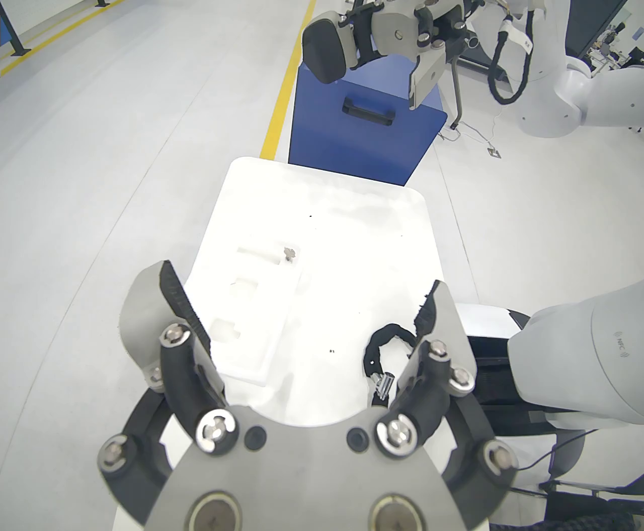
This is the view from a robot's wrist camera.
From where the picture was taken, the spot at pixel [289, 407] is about 0.411 m away.
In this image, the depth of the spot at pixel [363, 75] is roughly 0.632 m.
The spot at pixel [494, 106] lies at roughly 2.797 m from the camera.
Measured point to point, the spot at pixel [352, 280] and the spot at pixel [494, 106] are 3.742 m apart.
